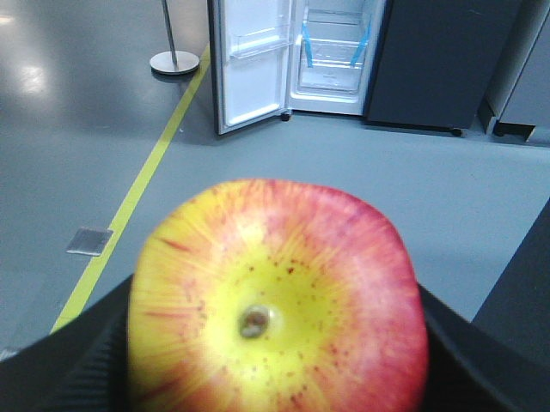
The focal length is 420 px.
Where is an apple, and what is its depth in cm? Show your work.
Pixel: (276, 295)
Opposite edges: (131, 295), (418, 295)
Size in the image = 418 - 131 = 287 px
True size ≈ 5.9 cm
Depth = focal length * true size / size in the image = 420 * 5.9 / 287 = 8.6 cm
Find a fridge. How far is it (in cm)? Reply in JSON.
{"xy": [285, 56], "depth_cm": 184.9}
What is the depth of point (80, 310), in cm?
126.1
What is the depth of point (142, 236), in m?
1.488
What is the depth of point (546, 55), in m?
1.769
